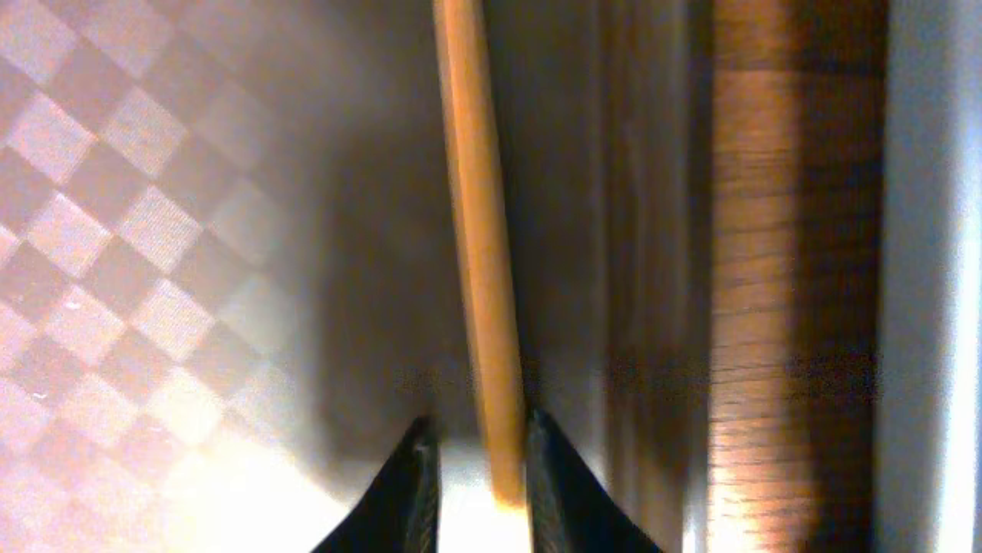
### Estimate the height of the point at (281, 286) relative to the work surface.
It's 0.000 m up.

